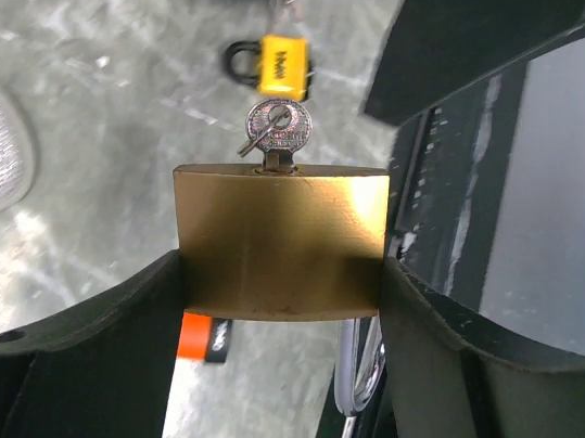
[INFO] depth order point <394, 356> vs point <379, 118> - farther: Point <379, 118>.
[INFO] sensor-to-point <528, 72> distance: 483 millimeters.
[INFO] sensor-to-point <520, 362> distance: 62 millimeters.
